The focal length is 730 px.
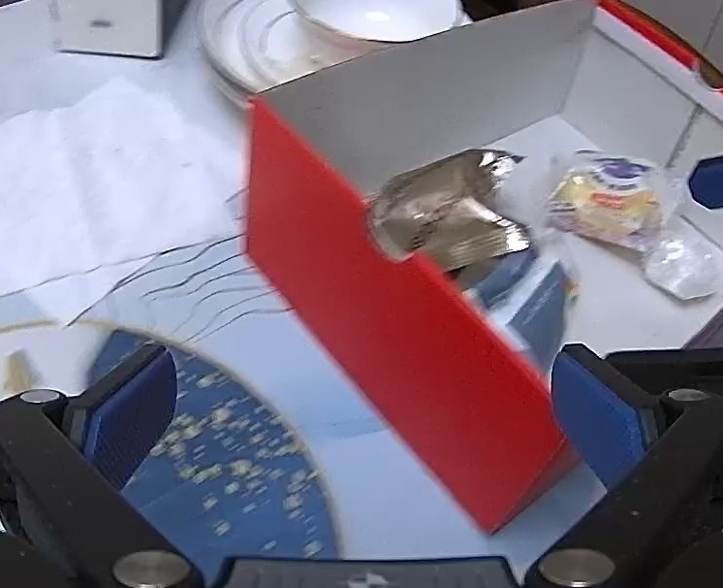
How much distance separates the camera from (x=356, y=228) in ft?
0.97

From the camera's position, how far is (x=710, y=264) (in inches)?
16.15

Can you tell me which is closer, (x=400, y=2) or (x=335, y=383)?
(x=335, y=383)

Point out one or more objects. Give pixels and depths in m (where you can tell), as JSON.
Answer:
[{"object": "crinkled gold foil pack", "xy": [452, 206], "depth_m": 0.364}, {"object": "round blue speckled inlay", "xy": [219, 458], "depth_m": 0.325}, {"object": "white bowl", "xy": [364, 2], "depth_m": 0.468}, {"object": "flat paper sheet", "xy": [64, 196], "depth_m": 0.403}, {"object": "clear-wrapped yellow snack", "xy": [607, 196]}, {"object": "small clear packet", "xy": [679, 264]}]

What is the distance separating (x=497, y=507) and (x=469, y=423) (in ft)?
0.14

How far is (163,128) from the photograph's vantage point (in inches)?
17.88

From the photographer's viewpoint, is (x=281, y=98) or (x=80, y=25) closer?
(x=281, y=98)

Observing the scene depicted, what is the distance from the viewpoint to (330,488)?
324 mm

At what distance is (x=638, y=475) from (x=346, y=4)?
44.2 centimetres

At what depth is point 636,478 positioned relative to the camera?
80 millimetres

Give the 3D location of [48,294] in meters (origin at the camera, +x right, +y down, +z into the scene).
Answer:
(-0.166, 0.004, 0.364)

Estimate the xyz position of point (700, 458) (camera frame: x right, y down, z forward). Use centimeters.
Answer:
(4.2, 2.2, 8.2)

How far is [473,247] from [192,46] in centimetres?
29.5

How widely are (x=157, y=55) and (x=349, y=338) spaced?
288 mm

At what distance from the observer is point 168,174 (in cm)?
42.8

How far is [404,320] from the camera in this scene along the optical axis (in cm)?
29.5

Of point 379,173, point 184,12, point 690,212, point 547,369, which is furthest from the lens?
point 184,12

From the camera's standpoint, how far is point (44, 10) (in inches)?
20.81
